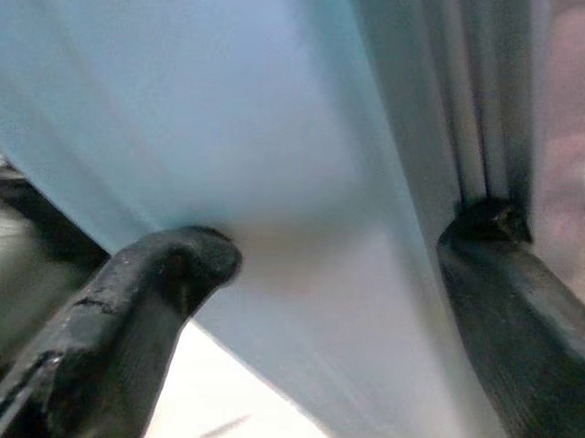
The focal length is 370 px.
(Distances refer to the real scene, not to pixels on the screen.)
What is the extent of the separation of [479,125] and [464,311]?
4.3cm

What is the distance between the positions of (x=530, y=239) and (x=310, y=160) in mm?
53

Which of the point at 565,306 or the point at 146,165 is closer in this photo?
the point at 565,306

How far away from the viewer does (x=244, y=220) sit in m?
0.09

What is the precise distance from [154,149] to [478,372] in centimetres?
8.8

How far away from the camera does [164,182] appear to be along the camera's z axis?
90 millimetres

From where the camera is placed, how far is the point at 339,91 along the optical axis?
67mm

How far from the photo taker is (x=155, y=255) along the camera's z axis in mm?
72

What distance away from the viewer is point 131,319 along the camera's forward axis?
60 millimetres

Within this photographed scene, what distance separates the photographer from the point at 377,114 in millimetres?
69

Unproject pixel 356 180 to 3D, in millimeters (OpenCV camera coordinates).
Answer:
(15, -7, 82)

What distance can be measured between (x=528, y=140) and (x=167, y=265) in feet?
0.27

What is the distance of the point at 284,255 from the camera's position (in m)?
0.10

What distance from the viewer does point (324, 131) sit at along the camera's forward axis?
7.4cm

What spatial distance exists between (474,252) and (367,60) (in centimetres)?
4.7

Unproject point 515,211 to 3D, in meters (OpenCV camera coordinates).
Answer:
(0.052, 0.000, 0.085)

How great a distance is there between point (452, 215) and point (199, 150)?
64 mm

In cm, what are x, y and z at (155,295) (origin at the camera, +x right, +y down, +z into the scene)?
(-2.5, 1.5, 6.7)

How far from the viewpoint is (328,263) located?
0.10m

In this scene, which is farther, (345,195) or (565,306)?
(345,195)

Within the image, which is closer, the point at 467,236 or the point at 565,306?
the point at 565,306
